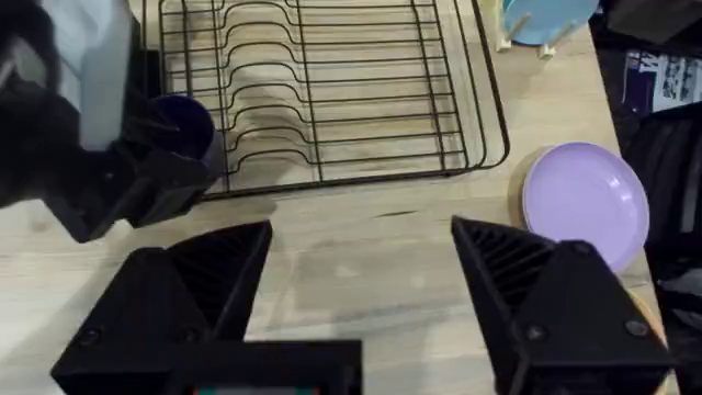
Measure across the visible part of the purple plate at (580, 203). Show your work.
Real size ≈ 17.6 cm
Edge pixels: (529, 171), (647, 229)
Size in the image = √((647 - 529)² + (229 - 171)²) = 131 px
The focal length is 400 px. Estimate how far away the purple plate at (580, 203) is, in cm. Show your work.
Depth = focal length · real size / size in the image = 400 · 17.6 / 131 = 53.7 cm
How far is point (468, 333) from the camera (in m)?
0.490
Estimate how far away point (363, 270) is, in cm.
48.8
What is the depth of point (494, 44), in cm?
58.6
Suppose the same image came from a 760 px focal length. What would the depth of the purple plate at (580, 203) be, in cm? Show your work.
Depth = focal length · real size / size in the image = 760 · 17.6 / 131 = 102.1 cm
